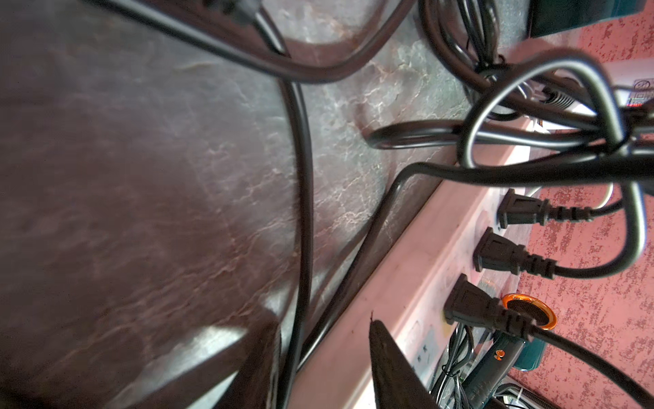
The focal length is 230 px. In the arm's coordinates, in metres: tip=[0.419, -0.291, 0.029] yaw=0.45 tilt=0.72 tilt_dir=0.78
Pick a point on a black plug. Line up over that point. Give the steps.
Black plug: at (498, 254)
Where the gripper would land: (309, 317)
Offset right in the picture ≈ 0.123 m
Offset up in the picture ≈ 0.005 m
Picture right, in the arm's axes = (cos(yaw), sin(yaw)) = (cos(0.45), sin(0.45)) = (0.900, 0.435)
Picture up, in the arm's axes = (-sin(yaw), cos(yaw)) = (-0.435, 0.900)
Move = offset right * picture right + offset up * picture up = 0.123 * (0.900, 0.435) + 0.005 * (-0.435, 0.900) = (0.109, 0.058) m
Goal = tip + move = (0.419, -0.291) + (0.109, 0.058) = (0.528, -0.233) m
Length of the move = sqrt(0.109^2 + 0.058^2) = 0.123 m
Already lined up (within 0.02 m)? 0.123 >= 0.02, so no
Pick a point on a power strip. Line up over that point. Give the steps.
Power strip: at (403, 296)
Where the gripper would land: (309, 317)
Offset right in the picture ≈ 0.044 m
Offset up in the picture ≈ 0.001 m
Picture right, in the arm's axes = (cos(yaw), sin(yaw)) = (cos(0.45), sin(0.45)) = (0.900, 0.435)
Picture up, in the arm's axes = (-sin(yaw), cos(yaw)) = (-0.435, 0.900)
Move = offset right * picture right + offset up * picture up = 0.044 * (0.900, 0.435) + 0.001 * (-0.435, 0.900) = (0.039, 0.020) m
Goal = tip + move = (0.419, -0.291) + (0.039, 0.020) = (0.458, -0.271) m
Length of the move = sqrt(0.039^2 + 0.020^2) = 0.044 m
Already lined up (within 0.02 m)? 0.044 >= 0.02, so no
